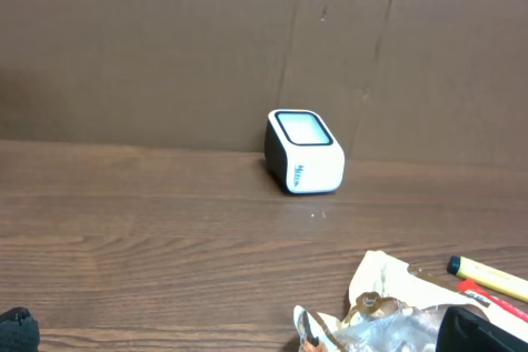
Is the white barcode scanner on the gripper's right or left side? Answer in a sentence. That's right.
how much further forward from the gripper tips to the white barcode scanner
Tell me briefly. 39.5 cm along the approach axis.
